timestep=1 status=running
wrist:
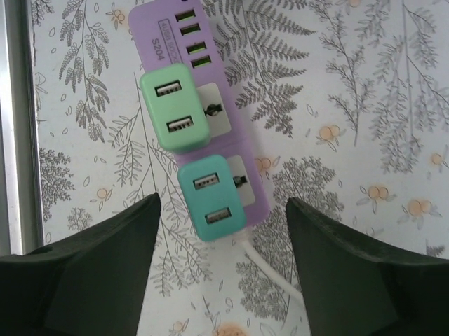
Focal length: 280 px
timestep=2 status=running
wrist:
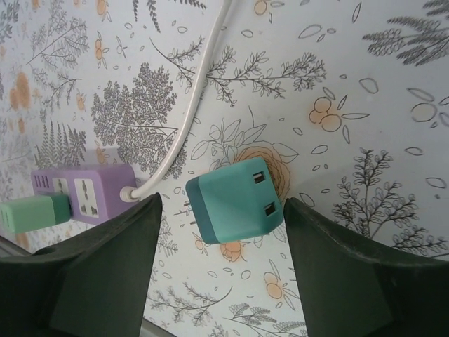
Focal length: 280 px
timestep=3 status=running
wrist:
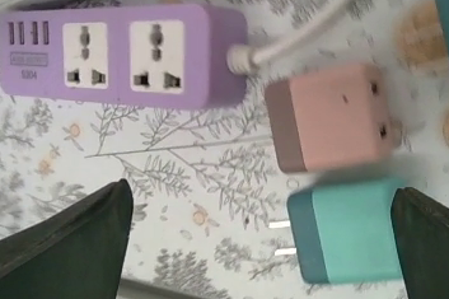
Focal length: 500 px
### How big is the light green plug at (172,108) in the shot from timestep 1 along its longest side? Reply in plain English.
I'd say 4.2 cm.

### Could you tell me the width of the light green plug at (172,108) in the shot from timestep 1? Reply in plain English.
I'd put it at 2.5 cm.

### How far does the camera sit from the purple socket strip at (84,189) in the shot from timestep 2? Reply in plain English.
Estimated at 23.8 cm.

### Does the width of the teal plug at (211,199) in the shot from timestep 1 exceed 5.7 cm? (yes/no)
no

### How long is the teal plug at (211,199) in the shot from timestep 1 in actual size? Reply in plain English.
Approximately 4.3 cm.

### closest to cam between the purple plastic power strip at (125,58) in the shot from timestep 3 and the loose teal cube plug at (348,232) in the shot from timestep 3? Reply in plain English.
The loose teal cube plug is in front.

